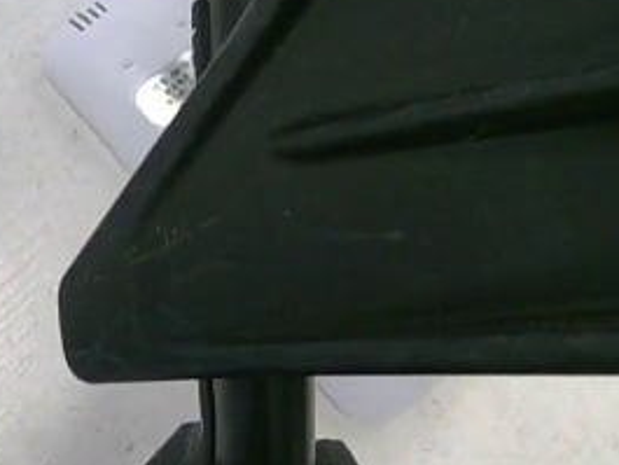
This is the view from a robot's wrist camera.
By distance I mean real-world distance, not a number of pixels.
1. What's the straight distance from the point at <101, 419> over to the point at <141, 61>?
9.5cm
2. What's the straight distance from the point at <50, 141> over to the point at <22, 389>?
6.8cm
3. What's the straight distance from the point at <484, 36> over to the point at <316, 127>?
1.8cm
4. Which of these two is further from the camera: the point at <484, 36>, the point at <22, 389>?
The point at <22, 389>
